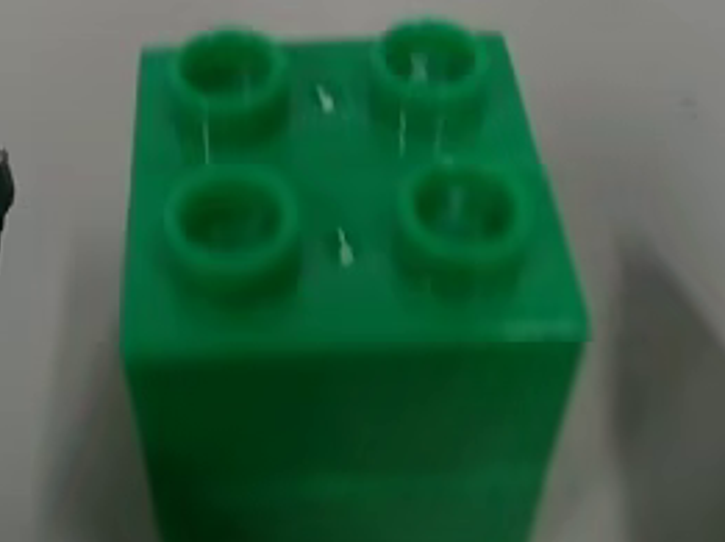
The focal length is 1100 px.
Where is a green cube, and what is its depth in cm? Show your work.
Location: (356, 329)
Endpoints: (124, 313), (579, 293)
Apparent span = sqrt((579 - 124)**2 + (313 - 293)**2) = 455 px
True span ~ 3.3 cm
Depth = focal length * true span / apparent span = 1100 * 3.3 / 455 = 8.0 cm
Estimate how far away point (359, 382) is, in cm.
8.0
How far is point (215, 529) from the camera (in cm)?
9.2
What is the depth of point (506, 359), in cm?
7.9
